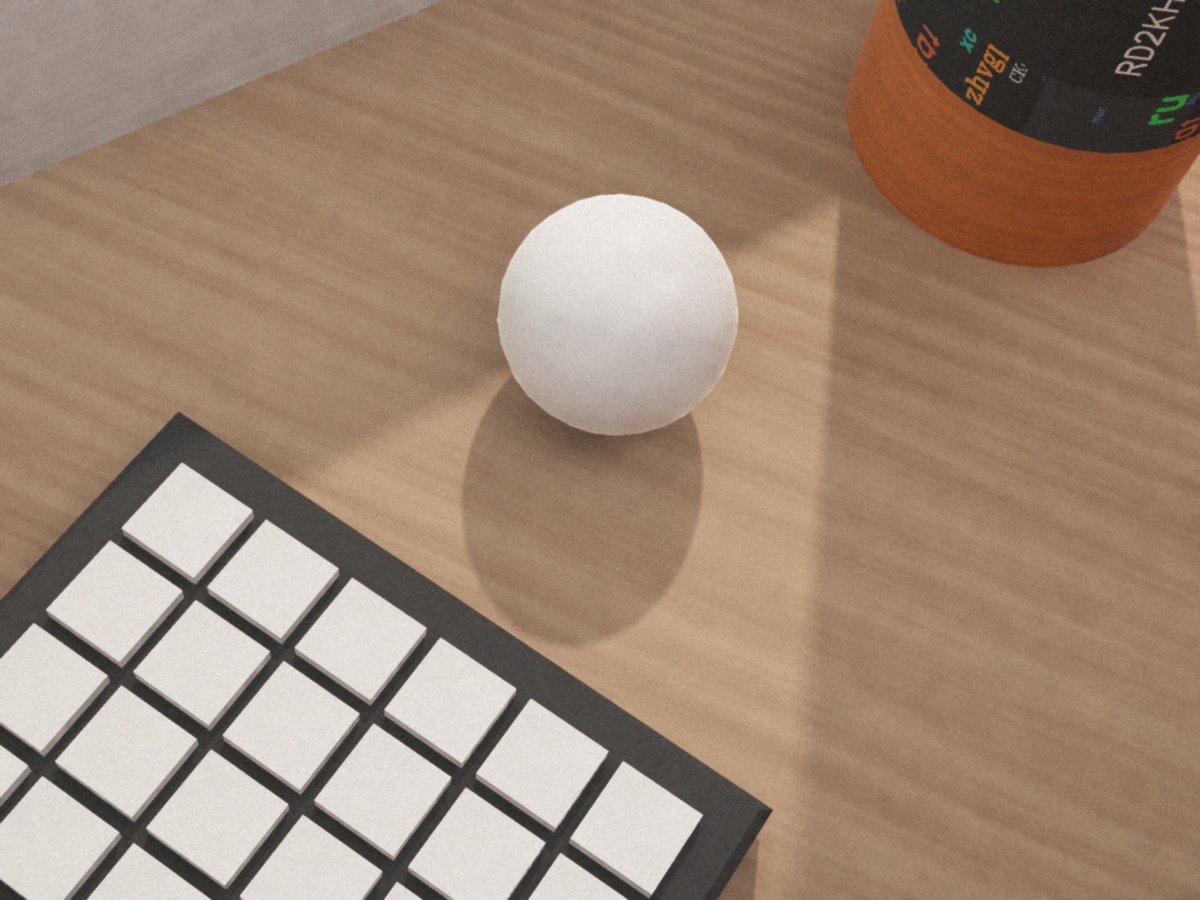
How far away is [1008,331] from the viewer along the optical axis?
0.35 meters

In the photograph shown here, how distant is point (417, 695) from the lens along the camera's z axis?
11.17 inches

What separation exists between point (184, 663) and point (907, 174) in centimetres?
18.0

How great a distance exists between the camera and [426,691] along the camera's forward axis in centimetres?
28.4

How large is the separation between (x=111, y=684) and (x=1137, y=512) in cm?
20.0

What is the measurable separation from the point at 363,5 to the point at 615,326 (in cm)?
11.5

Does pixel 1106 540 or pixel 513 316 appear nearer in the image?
pixel 513 316

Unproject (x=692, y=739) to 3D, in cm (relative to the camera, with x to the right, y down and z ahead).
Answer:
(1.7, 5.3, 30.3)

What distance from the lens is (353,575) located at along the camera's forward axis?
0.971 feet

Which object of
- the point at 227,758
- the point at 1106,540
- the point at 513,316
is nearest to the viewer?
the point at 227,758

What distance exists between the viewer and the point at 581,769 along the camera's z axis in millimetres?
281

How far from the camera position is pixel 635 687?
30.7 centimetres

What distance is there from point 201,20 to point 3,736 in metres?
0.15

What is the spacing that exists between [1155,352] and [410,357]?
0.16 meters

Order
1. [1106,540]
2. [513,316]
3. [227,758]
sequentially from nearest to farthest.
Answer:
[227,758] → [513,316] → [1106,540]

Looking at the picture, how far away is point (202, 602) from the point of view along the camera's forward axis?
290mm

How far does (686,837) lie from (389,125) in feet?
0.55

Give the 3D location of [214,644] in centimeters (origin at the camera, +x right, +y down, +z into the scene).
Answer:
(-6.6, 3.3, 28.4)

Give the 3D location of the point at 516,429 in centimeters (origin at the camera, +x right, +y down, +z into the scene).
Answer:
(-1.6, -0.4, 32.9)

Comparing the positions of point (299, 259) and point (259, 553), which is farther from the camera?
point (299, 259)

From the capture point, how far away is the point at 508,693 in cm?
28.6

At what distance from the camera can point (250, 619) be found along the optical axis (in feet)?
0.95
